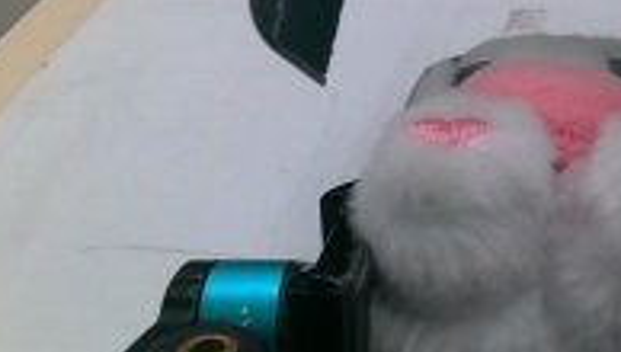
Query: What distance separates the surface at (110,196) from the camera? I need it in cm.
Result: About 38.1 cm
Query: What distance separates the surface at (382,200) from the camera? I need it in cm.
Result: About 8.6 cm
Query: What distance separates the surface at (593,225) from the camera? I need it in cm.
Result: About 7.6 cm
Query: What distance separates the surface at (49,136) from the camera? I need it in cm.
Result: About 42.9 cm
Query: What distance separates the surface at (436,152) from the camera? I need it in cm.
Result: About 8.2 cm
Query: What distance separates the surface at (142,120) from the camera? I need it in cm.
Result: About 42.1 cm
